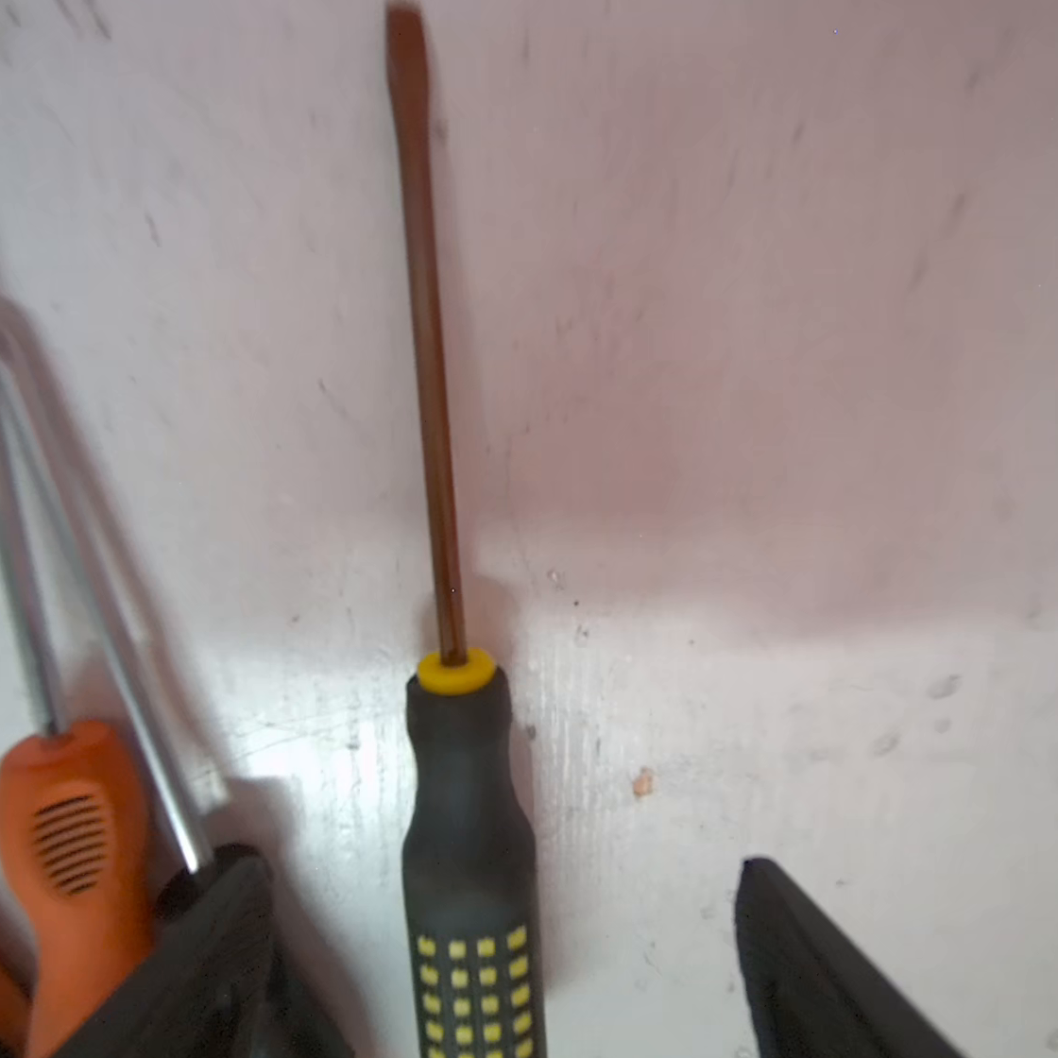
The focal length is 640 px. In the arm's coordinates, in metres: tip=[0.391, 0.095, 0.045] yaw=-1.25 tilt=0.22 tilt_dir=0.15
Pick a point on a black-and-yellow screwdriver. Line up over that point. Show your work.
Black-and-yellow screwdriver: pixel (465, 783)
Where the gripper would land: (519, 833)
Gap right in the image ~ -0.009 m
Gap up in the image ~ 0.009 m
Image right, in the arm's axes = (cos(yaw), sin(yaw)) = (cos(-1.25), sin(-1.25)) = (0.315, -0.949)
Image up, in the arm's axes = (-sin(yaw), cos(yaw)) = (0.949, 0.315)
Move = gap right * image right + gap up * image up = -0.009 * (0.315, -0.949) + 0.009 * (0.949, 0.315) = (0.006, 0.011) m
Goal = tip + move = (0.391, 0.095) + (0.006, 0.011) = (0.397, 0.106) m
Length of the move = sqrt(0.006**2 + 0.011**2) = 0.013 m
Lined up before the move (within 0.02 m)? 0.013 < 0.02, so yes
